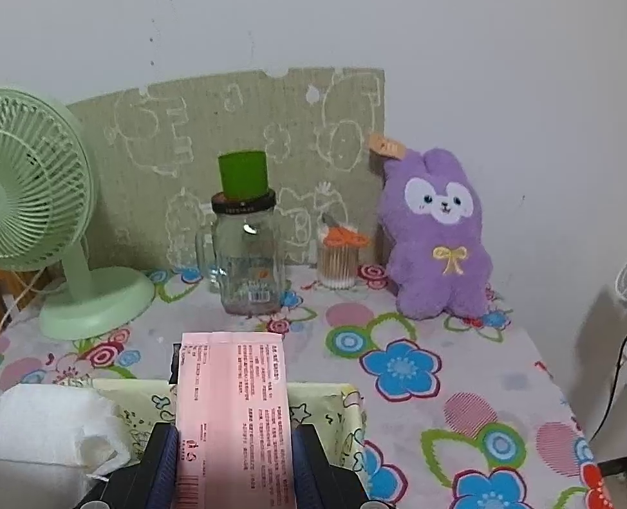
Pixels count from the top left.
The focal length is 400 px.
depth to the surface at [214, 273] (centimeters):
56.9
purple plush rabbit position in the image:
[437, 236]
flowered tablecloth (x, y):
[430, 385]
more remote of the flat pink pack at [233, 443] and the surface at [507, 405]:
surface at [507, 405]
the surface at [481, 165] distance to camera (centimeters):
54.1
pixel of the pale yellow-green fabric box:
[342, 410]
